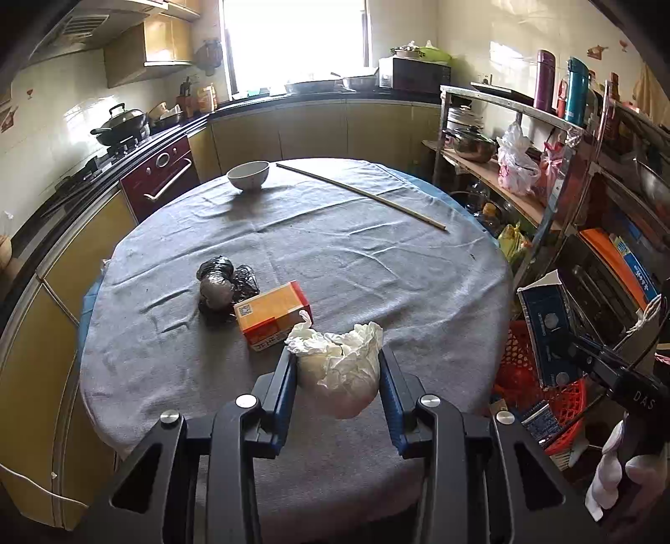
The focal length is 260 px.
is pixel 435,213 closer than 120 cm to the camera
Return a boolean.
true
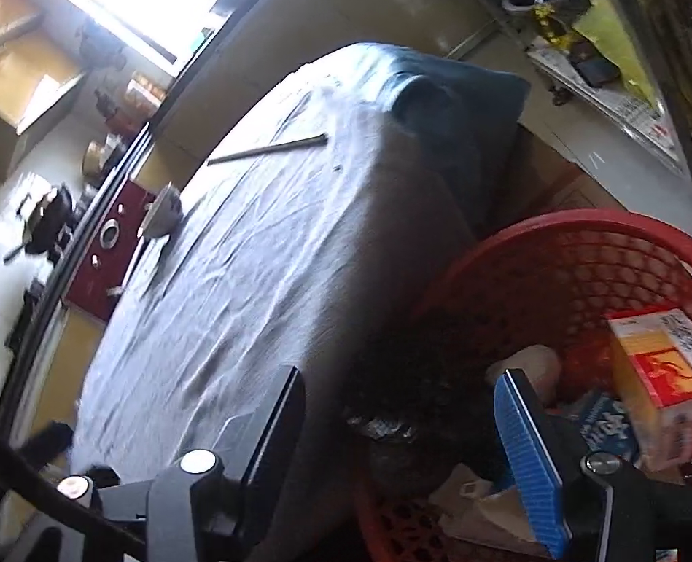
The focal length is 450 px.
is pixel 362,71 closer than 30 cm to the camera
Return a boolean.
false
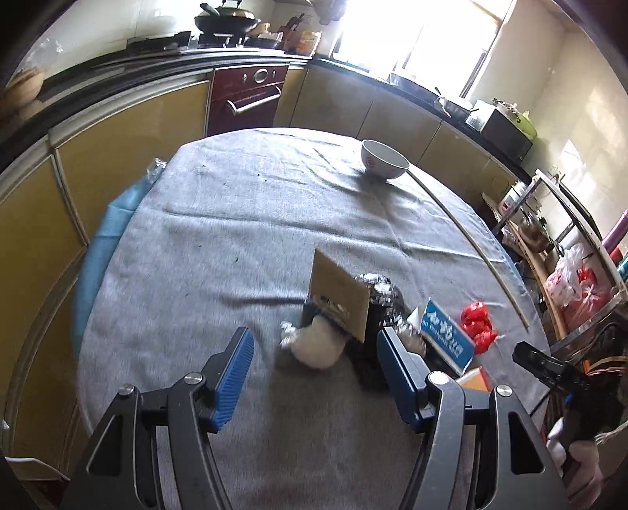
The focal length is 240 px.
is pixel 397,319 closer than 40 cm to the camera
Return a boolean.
true
